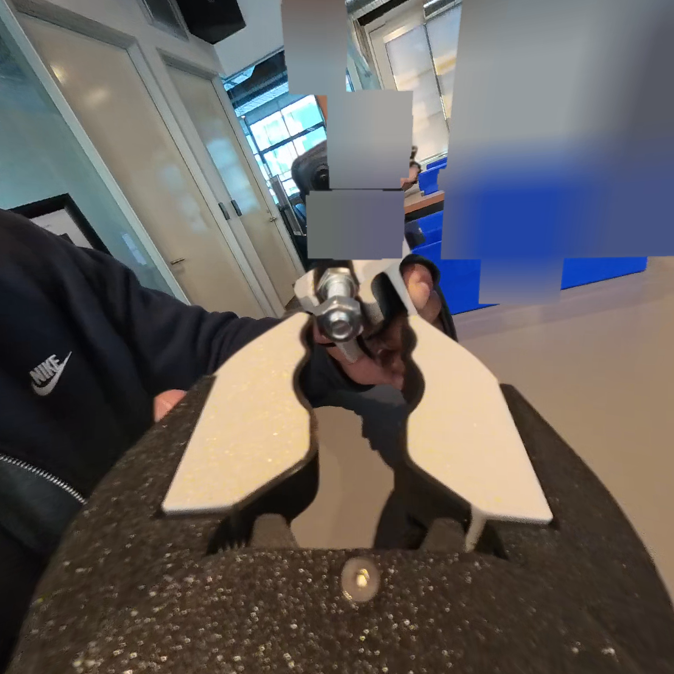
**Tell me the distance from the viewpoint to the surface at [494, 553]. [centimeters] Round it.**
6 cm

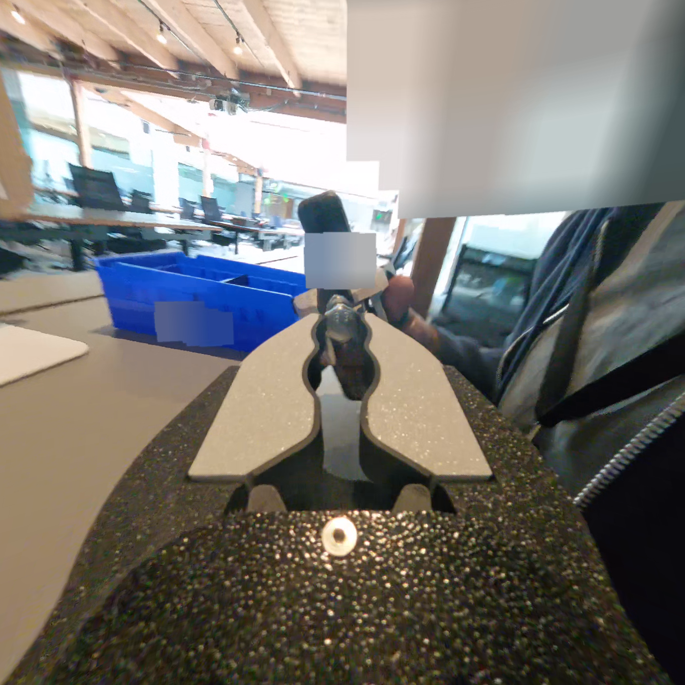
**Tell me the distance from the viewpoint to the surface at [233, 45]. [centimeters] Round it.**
461 cm

